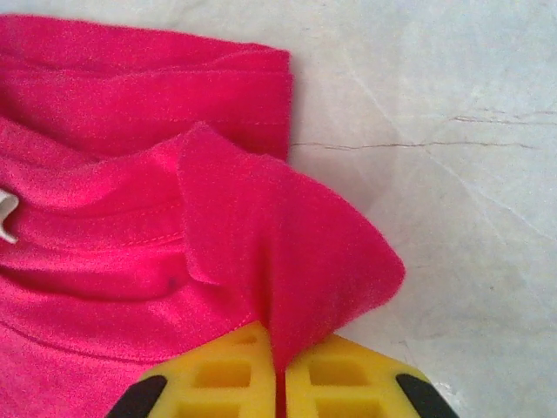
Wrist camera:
Question: Need depth of the shirt at (287, 261) from the camera. Reply in plain English.
Answer: The shirt at (287, 261) sits about 0.087 metres away.

Question: Quick one: the spot at pixel (327, 367) or the spot at pixel (256, 204), which is farther out from the camera? Reply in plain English.
Answer: The spot at pixel (256, 204) is farther.

Question: please estimate depth for the spot at pixel (444, 152)
Reply in plain English.
Answer: Somewhere near 0.093 metres.

Question: How far is the spot at pixel (256, 204) from the shirt at (287, 261)? Reply in plain English.
Answer: Just about 0.018 metres.

Question: What's the camera's distance to the spot at pixel (194, 90)? Reply in plain English.
Answer: Depth: 0.106 metres.

